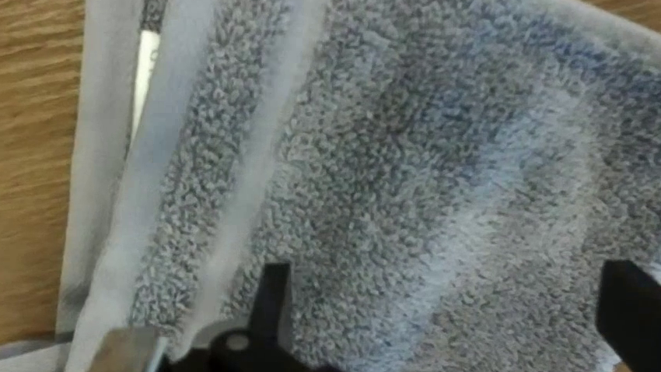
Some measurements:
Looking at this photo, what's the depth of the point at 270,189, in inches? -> 7.4 inches
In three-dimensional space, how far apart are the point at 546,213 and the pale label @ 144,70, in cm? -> 14.1 centimeters
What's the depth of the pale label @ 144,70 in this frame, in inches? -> 7.1 inches
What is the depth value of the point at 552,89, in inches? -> 7.1 inches
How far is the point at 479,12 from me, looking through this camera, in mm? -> 172 millimeters
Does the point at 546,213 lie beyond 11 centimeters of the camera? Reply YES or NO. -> YES
